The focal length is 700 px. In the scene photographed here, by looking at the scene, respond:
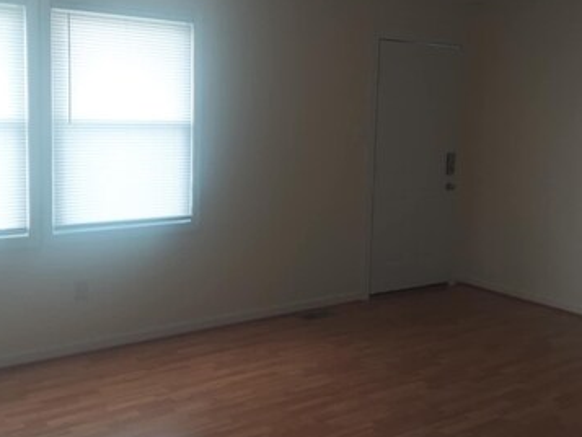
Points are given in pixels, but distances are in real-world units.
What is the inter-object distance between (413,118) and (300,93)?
116cm

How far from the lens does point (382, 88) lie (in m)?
5.54

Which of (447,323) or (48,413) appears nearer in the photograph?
(48,413)

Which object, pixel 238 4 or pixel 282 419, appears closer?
pixel 282 419

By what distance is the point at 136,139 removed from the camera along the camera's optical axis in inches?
176

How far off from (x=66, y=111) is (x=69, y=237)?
0.76 m

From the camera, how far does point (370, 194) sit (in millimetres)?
5634

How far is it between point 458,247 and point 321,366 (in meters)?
2.51

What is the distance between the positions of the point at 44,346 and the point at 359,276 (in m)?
2.48

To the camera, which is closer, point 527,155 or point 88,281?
point 88,281

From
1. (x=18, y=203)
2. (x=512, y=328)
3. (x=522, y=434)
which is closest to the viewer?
(x=522, y=434)

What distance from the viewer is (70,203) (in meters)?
4.30

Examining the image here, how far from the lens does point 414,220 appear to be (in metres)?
5.97

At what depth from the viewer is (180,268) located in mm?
4787

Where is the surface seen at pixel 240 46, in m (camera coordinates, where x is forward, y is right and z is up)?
(4.80, -0.35, 1.19)

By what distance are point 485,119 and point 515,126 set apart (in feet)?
1.09

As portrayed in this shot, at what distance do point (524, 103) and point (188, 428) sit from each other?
383 cm

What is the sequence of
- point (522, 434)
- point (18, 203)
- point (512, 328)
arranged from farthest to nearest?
point (512, 328) > point (18, 203) > point (522, 434)

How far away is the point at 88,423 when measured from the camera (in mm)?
3500

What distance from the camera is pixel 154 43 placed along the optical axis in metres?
4.46

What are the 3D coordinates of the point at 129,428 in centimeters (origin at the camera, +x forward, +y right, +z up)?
(344, -77, -100)

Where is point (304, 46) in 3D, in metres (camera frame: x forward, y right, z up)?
(5.08, 0.10, 1.26)

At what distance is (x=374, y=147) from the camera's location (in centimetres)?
559
